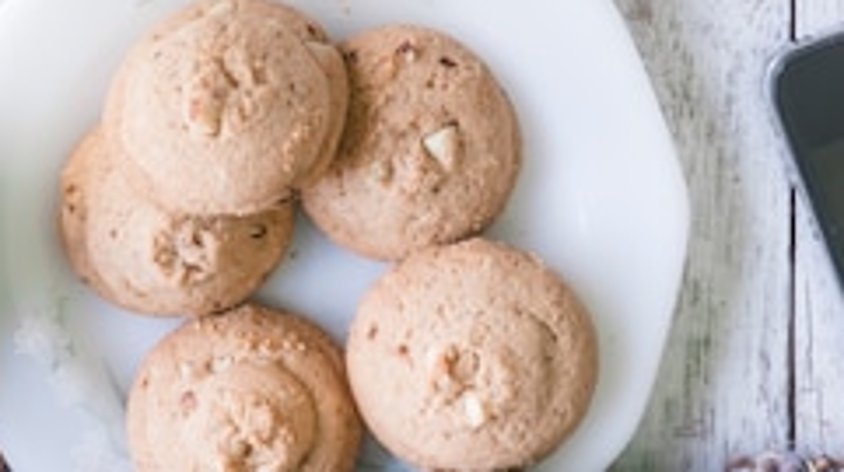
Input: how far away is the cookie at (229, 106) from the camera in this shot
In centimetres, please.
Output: 61.4 centimetres
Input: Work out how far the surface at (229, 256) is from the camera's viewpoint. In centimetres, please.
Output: 63.2 centimetres
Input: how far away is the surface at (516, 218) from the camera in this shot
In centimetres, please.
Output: 65.0 centimetres
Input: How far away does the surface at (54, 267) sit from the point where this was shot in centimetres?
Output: 64.8 centimetres
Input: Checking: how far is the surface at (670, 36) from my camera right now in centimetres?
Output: 66.3 centimetres
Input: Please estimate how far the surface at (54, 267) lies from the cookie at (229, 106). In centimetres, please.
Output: 5.7 centimetres
